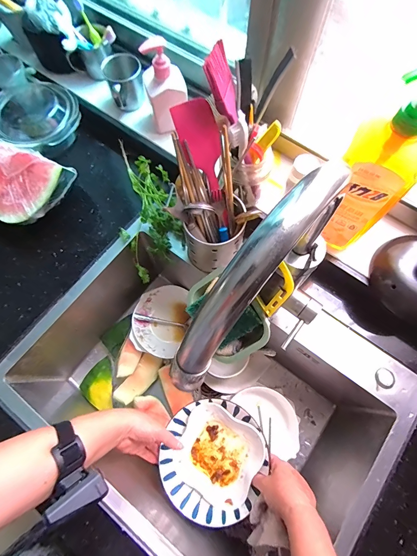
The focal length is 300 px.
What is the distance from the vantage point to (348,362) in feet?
1.681

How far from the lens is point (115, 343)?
27.07 inches

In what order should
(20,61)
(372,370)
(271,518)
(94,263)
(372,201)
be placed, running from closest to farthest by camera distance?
(372,201), (271,518), (372,370), (94,263), (20,61)

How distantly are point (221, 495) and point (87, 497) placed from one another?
25.6 centimetres

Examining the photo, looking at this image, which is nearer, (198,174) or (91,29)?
(198,174)

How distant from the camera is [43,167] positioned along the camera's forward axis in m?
0.502

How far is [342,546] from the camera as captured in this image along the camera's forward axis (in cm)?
41.9

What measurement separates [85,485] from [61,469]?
0.121 ft

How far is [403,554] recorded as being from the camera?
0.411 metres

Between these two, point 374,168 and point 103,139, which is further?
point 103,139

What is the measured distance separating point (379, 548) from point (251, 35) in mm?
752

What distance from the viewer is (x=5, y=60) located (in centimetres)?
65.0

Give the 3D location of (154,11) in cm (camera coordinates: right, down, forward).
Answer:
(-13.4, -66.5, 73.8)

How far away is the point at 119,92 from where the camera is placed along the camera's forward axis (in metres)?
0.581

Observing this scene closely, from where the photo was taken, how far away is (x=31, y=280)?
1.776 ft

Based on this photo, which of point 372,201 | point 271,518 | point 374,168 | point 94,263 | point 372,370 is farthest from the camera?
point 94,263

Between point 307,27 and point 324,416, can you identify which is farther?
point 324,416

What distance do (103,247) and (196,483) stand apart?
1.533ft

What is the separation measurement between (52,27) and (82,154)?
0.754 ft

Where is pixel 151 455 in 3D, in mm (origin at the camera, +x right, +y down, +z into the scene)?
(-101, 318, 530)

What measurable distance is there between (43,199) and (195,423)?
1.579 feet

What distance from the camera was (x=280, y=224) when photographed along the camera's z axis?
152 millimetres

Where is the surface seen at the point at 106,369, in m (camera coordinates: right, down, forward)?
(-0.232, 0.209, 0.675)
